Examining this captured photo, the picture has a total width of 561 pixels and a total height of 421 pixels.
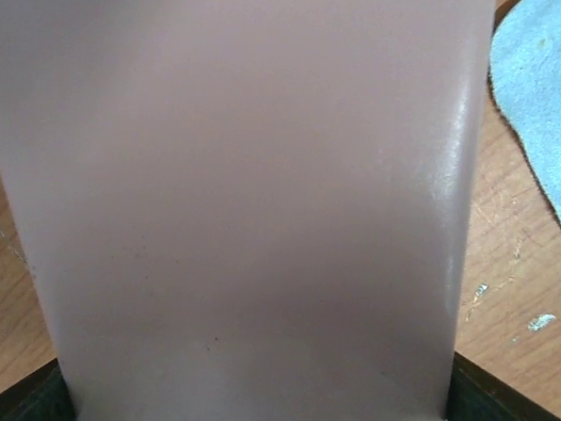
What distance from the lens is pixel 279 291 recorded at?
0.224ft

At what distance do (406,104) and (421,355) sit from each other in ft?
0.140

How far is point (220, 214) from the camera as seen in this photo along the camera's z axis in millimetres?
64

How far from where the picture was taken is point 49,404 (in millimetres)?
69

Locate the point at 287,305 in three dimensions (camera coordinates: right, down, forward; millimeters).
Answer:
(1, 16, 69)

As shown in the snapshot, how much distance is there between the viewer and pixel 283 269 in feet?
0.221

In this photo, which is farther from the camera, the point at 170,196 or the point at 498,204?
the point at 498,204

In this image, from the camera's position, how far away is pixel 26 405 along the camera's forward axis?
6.3cm

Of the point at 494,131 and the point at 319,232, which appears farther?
the point at 494,131

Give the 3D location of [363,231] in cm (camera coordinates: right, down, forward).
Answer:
(1.3, 0.3, 6.6)

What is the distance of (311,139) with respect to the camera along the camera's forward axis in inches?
2.41

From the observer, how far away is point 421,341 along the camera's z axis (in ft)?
0.237

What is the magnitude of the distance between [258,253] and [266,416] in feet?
0.109

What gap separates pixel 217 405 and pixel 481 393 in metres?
0.045

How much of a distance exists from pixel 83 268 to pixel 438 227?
5.7 centimetres

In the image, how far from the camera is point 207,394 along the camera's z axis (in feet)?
0.244

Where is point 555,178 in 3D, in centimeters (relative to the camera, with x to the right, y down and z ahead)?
(5.7, -0.7, 9.0)

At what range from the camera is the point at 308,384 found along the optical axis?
7.4 cm

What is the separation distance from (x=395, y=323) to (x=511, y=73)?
53mm

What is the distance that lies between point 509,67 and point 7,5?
85mm
